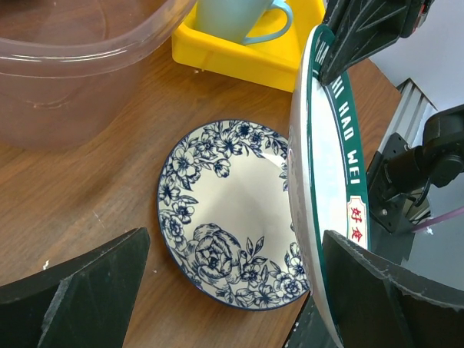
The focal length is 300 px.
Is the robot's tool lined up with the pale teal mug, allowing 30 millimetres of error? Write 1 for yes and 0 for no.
1
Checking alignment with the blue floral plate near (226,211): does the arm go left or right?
left
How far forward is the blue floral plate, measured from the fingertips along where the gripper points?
118 millimetres
